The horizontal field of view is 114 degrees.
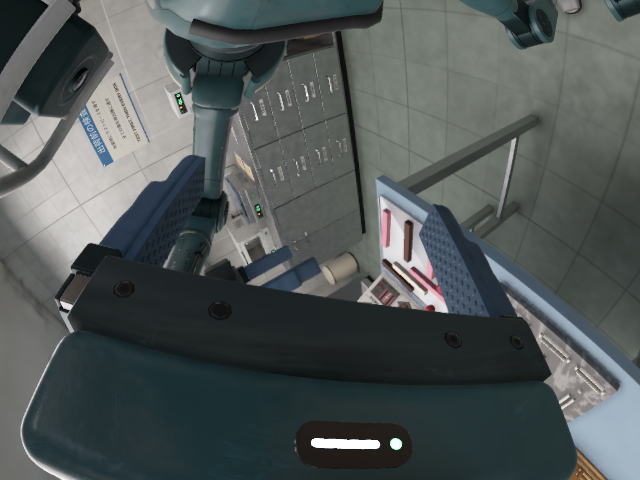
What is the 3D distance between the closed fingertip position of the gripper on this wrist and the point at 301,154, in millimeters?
2119

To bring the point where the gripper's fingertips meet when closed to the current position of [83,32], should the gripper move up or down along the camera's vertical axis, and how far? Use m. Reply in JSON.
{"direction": "up", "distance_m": 0.128}

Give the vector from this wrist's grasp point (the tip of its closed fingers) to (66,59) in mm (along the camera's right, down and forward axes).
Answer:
(-181, -108, 1)

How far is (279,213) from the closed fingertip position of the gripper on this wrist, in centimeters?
224.4

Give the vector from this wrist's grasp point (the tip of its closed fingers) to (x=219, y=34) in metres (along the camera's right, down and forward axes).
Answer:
(-0.077, -0.138, 0.053)

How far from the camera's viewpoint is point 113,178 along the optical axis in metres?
2.135

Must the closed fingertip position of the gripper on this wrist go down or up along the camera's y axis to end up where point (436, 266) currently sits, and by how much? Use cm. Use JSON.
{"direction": "down", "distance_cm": 3.3}

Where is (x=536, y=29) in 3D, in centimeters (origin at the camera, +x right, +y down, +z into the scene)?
(49.8, -48.4, 50.7)

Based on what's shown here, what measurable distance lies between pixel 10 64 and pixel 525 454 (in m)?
0.261

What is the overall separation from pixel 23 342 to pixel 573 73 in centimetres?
371.4

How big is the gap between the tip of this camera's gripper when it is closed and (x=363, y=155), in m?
2.438

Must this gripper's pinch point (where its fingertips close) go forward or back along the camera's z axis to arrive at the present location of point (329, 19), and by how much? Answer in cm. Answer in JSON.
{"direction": "forward", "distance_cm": 8.1}

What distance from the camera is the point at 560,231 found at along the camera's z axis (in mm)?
1198

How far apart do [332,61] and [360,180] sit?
1.092 m

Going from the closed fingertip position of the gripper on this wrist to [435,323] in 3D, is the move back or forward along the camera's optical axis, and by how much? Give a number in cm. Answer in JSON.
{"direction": "back", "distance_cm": 8.3}

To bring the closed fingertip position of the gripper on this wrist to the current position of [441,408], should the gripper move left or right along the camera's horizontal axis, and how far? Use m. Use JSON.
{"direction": "right", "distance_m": 0.022}

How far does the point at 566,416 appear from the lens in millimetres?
481

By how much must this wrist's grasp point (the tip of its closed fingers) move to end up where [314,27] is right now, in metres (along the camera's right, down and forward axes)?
(-0.004, -0.158, 0.078)

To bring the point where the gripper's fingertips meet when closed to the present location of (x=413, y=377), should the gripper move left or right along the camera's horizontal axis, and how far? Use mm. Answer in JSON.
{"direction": "right", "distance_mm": 18}

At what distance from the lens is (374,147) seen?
2282mm
